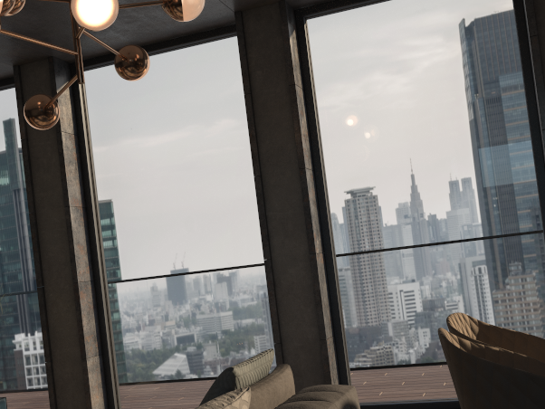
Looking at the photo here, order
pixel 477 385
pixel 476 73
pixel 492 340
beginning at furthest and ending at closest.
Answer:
pixel 476 73, pixel 492 340, pixel 477 385

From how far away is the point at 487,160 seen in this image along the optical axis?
5605 mm

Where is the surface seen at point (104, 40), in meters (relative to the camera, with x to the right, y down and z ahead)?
(-1.28, -1.25, 6.07)

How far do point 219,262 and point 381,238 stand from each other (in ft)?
4.08

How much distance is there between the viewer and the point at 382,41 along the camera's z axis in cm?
584

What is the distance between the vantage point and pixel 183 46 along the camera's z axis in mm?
6280

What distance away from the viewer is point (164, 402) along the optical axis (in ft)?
20.3

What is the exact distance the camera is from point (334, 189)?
19.3ft

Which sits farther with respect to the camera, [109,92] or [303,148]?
[109,92]

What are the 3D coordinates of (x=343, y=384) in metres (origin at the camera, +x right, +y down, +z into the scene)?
(0.51, 1.30, 5.77)

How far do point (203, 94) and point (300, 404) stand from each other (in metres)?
3.57

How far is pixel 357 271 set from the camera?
19.1 ft

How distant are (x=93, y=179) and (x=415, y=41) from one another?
8.90ft

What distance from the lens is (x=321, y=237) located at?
5.84m

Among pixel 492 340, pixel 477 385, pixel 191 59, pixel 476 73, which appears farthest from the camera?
pixel 191 59

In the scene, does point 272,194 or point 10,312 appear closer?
point 272,194

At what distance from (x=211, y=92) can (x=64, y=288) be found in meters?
1.92

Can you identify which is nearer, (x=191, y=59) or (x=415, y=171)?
(x=415, y=171)

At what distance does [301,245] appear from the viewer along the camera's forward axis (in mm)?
5665

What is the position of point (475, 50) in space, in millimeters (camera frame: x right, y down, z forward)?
(1374, -1045, 5661)

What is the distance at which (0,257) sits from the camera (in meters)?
6.69

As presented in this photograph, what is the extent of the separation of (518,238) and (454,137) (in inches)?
31.7

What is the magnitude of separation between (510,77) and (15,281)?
4.19 m
